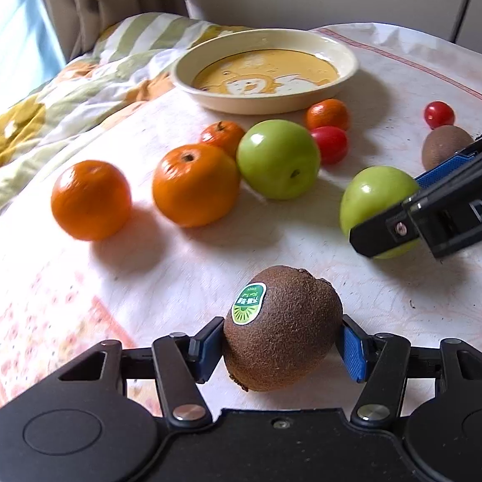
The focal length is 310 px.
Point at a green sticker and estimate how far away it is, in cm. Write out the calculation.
Pixel: (245, 309)
Endpoints: (238, 324), (259, 282)
Size in the image = √((259 - 238)² + (324 - 282)²) = 47 px
Real size ≈ 1.9 cm
Distance from the camera = focal length × real size / size in the image = 310 × 1.9 / 47 = 12.5 cm
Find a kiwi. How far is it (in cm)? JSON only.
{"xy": [289, 330], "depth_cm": 11.7}
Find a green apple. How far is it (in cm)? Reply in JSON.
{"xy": [278, 157], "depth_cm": 17.7}
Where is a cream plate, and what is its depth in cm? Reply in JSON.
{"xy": [297, 93], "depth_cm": 22.9}
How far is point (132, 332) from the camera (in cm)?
16.3
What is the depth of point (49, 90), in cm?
60.7
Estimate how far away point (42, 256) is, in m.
0.193
